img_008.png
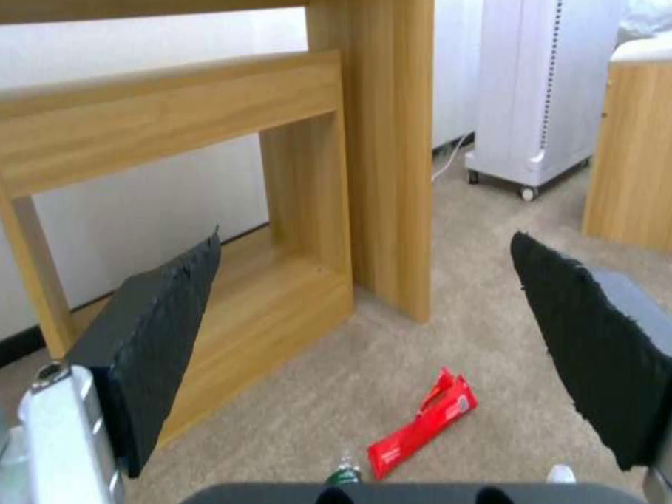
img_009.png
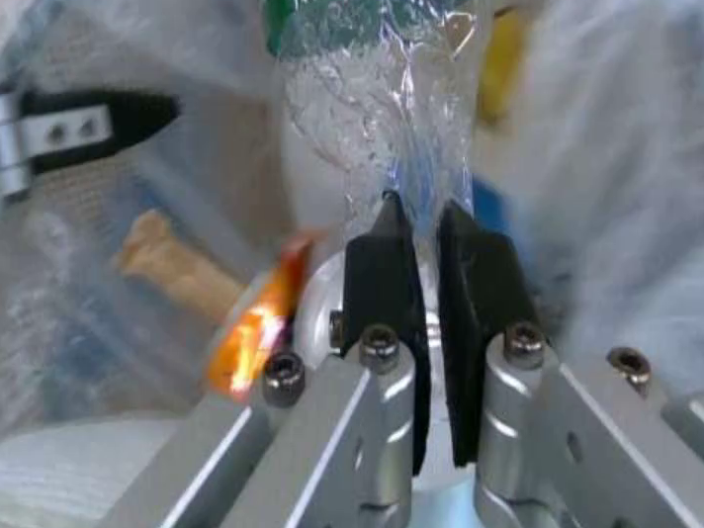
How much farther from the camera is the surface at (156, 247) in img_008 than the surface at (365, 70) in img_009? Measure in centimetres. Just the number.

93.4

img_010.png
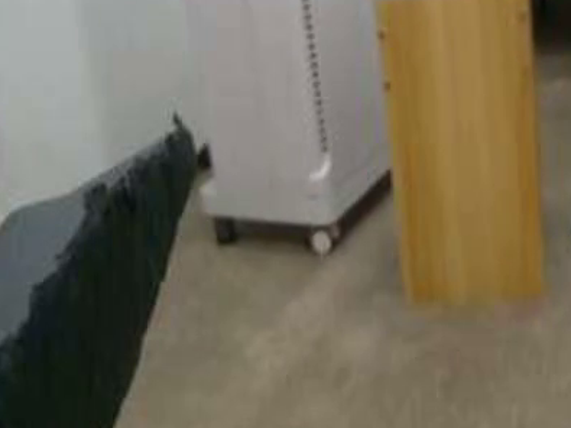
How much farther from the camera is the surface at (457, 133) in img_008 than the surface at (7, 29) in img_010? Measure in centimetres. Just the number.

45.8

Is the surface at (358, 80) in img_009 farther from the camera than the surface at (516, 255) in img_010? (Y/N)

N.

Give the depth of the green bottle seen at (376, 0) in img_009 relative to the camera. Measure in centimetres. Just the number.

11.8

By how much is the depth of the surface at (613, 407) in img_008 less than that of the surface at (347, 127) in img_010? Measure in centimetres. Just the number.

127.3

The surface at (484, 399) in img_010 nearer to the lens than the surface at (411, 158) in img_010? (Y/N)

Y.

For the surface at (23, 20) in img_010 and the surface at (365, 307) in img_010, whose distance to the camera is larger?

surface at (23, 20) in img_010

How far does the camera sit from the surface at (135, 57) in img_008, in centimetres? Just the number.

92.8

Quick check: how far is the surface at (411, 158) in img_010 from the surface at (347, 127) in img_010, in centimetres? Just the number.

30.9

